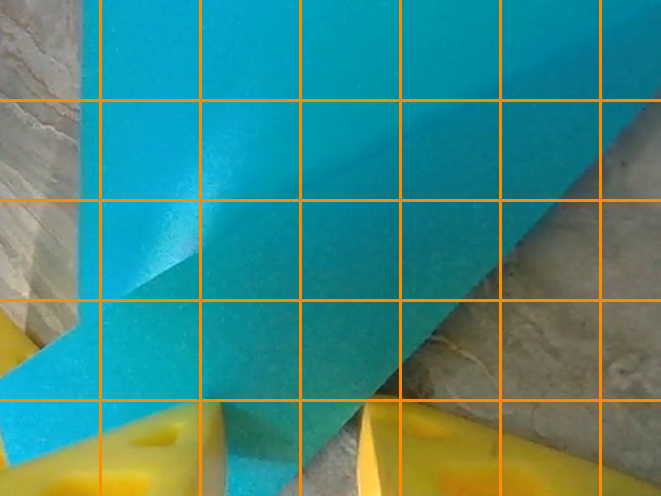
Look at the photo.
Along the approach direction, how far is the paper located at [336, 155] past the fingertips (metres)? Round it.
about 0.01 m
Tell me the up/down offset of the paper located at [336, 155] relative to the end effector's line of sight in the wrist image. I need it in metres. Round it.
0.04 m up
